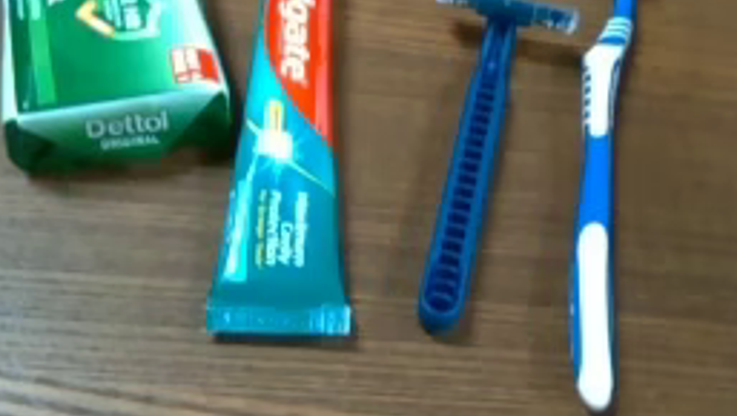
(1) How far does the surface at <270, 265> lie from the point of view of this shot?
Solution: Roughly 22.8cm.
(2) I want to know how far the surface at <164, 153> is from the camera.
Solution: Roughly 25.1cm.
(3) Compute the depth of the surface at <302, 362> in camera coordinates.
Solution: Roughly 22.5cm.
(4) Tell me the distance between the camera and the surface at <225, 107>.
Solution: Roughly 24.2cm.
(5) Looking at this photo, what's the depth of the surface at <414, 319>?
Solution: Roughly 23.5cm.
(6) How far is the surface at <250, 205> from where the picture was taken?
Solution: Roughly 23.5cm.
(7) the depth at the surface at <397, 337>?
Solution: Roughly 23.2cm.
